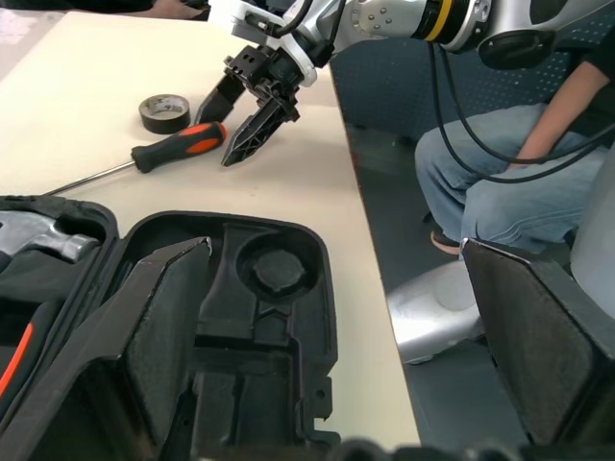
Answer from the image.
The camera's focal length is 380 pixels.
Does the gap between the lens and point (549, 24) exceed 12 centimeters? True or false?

true

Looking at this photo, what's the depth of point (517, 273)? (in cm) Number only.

7.6

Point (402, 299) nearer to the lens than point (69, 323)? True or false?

false

